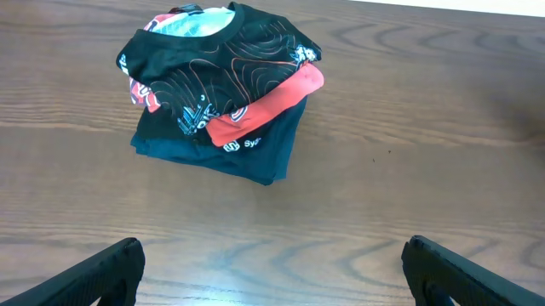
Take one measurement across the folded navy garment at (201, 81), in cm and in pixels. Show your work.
Physical size: about 29.2 cm
Endpoints: (115, 60), (305, 107)
Size in pixels = sqrt((305 - 115)^2 + (107 - 60)^2) = 196 px
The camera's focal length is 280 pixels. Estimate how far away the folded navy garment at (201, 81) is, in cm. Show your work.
Distance = focal length * physical size / size in pixels = 280 * 29.2 / 196 = 41.7 cm
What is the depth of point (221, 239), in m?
0.453
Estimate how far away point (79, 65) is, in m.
0.524
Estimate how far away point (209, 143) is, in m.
0.423
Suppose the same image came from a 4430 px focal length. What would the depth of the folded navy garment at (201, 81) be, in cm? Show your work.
Distance = focal length * physical size / size in pixels = 4430 * 29.2 / 196 = 660.0 cm
